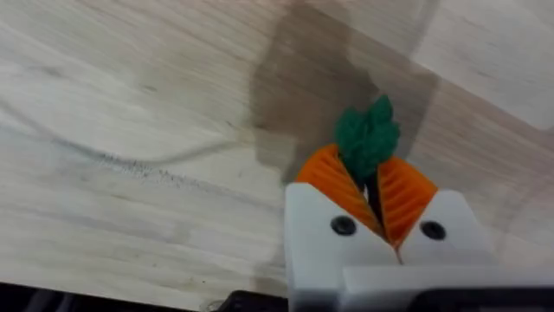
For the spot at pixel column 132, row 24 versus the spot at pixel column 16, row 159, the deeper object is the spot at pixel column 16, row 159.
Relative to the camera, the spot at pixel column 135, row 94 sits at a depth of 17.4 cm.
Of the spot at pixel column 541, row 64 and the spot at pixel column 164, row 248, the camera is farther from the spot at pixel column 164, row 248.
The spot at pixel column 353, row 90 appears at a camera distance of 18.2 cm.
